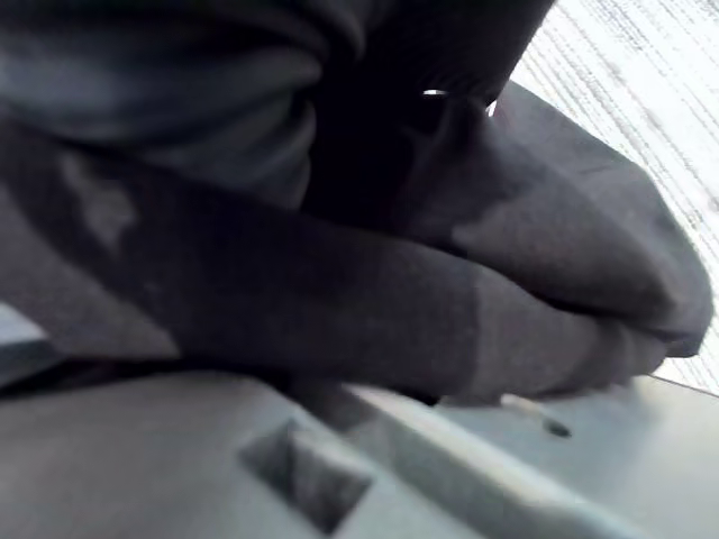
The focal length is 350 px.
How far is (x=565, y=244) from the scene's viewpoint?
0.08m

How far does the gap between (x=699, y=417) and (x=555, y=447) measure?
3.32 inches

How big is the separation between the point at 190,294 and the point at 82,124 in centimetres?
3.1

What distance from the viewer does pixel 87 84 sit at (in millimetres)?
51

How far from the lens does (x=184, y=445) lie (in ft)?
0.16

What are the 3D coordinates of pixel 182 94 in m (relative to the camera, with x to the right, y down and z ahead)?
(-0.024, -0.029, 0.054)

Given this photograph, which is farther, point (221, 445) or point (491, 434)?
point (491, 434)

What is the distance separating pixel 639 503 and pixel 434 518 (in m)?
0.06

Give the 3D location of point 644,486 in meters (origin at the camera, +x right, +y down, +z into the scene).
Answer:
(0.071, 0.047, 0.082)

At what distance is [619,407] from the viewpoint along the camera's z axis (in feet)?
0.34

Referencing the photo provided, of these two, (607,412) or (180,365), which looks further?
(607,412)

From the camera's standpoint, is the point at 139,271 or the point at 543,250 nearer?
the point at 139,271

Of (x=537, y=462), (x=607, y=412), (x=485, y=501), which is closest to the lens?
(x=485, y=501)

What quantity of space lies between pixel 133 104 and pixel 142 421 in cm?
4.7

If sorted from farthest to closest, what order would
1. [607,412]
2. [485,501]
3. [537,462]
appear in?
1. [607,412]
2. [537,462]
3. [485,501]

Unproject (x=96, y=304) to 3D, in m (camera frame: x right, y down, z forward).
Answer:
(-0.039, 0.003, 0.057)

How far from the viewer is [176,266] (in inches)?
2.33

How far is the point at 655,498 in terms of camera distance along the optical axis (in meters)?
0.08

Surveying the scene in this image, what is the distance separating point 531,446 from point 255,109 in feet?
0.28

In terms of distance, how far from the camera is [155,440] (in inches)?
1.92

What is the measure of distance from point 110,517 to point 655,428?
0.453ft

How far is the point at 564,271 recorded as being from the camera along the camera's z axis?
3.19 inches

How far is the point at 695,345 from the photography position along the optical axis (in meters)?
0.12
